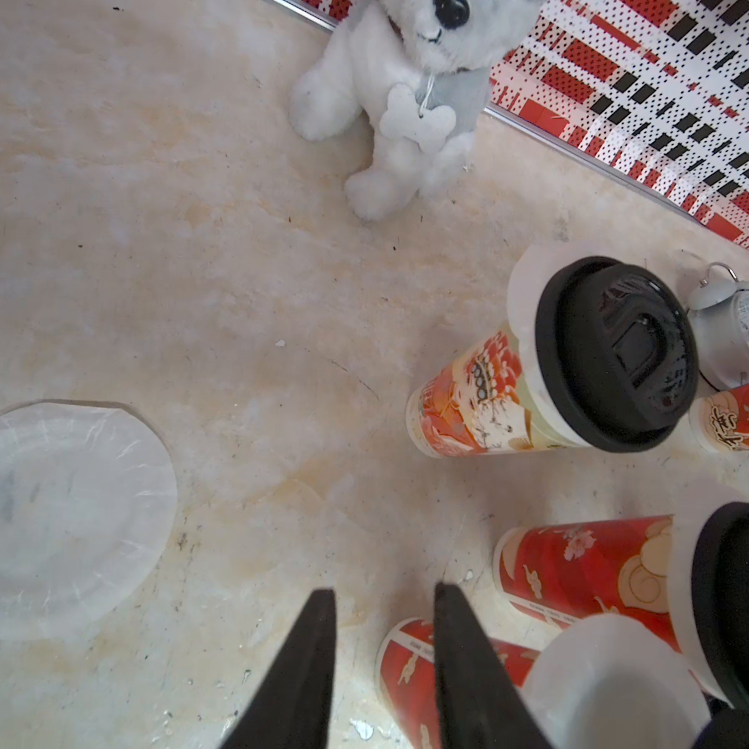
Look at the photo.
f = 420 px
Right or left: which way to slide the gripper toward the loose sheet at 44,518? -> left
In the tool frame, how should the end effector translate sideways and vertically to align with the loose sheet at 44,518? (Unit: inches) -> left: 7.4 inches and down: 3.4 inches
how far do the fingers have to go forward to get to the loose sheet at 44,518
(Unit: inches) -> 4.4 inches
